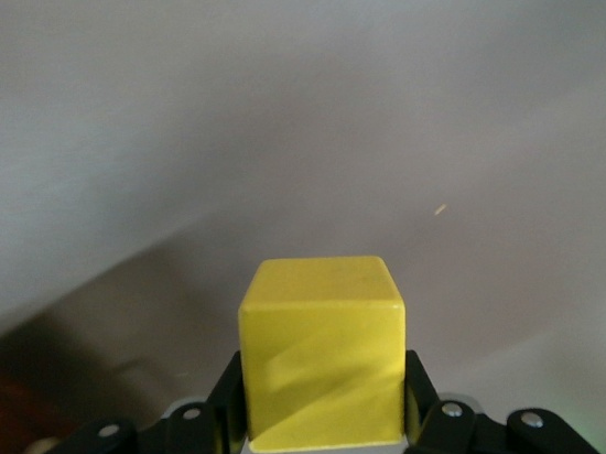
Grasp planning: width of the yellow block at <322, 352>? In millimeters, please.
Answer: approx. 47 millimeters
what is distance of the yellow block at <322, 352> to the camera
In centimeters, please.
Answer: approx. 12.1 centimeters
